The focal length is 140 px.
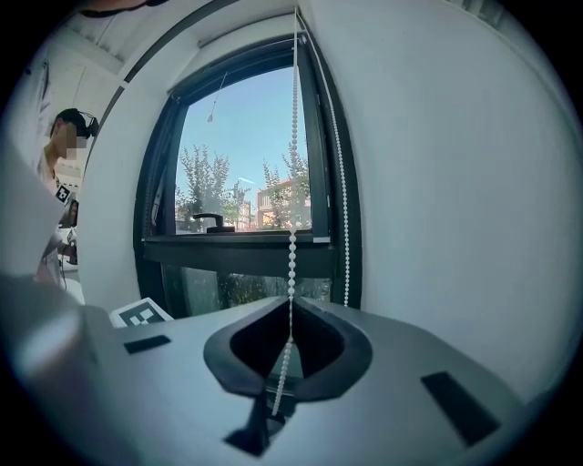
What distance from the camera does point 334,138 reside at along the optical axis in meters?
0.23

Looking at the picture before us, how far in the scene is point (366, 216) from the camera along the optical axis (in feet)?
0.64

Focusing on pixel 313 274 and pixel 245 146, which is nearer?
pixel 313 274

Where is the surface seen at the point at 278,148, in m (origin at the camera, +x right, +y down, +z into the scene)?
(-0.043, -0.248, 0.380)

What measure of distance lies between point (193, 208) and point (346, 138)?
55.4cm

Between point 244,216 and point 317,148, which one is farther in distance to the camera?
point 244,216

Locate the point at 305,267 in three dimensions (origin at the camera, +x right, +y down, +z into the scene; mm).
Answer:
(26, 74, 272)

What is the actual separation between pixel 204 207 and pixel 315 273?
0.45 m

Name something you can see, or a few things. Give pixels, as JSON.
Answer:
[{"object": "bead chain", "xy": [294, 183]}, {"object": "window", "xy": [246, 155]}]

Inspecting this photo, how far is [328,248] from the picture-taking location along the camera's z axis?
0.27m

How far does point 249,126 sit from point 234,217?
1.049ft

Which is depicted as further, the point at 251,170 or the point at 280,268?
the point at 251,170

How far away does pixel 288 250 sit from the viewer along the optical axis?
0.28 meters

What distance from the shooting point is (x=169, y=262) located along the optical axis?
35.5cm

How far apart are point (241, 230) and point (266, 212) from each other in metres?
0.10

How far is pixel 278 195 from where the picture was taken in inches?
15.20

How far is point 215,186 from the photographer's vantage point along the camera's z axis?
0.44 metres

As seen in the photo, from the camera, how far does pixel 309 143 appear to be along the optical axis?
26.5 centimetres
